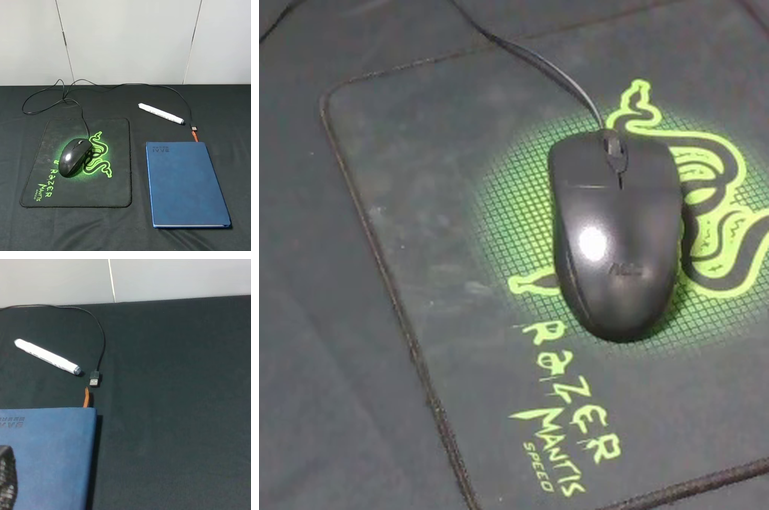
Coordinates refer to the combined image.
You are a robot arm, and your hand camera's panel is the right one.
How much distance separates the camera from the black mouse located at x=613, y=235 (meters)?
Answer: about 0.393 meters
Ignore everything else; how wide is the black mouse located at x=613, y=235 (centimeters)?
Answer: about 5.3 centimeters
